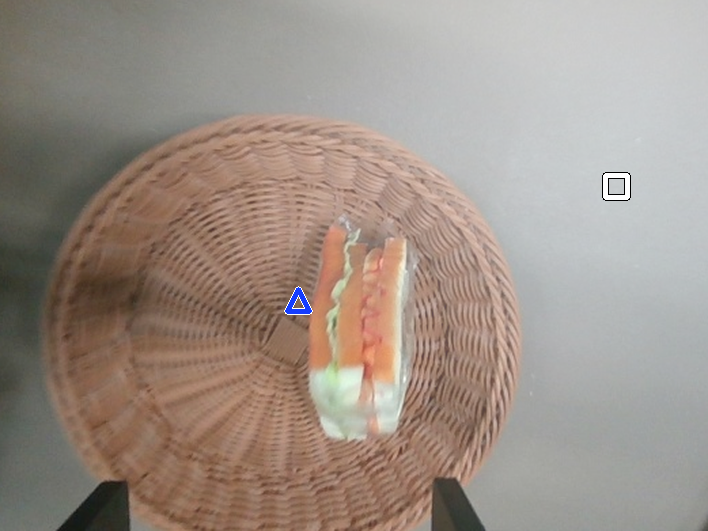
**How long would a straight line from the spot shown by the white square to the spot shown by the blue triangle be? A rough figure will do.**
Approx. 0.23 metres

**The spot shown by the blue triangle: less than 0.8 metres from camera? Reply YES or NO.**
YES

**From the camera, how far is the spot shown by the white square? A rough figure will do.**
Approx. 0.36 metres

